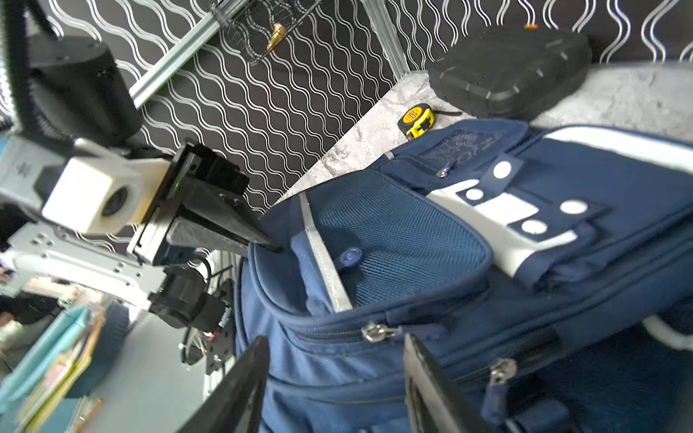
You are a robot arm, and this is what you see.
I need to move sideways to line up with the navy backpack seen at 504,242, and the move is 126mm right.
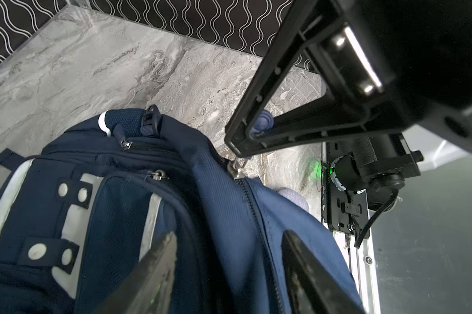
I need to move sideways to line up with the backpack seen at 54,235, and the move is 209mm left.
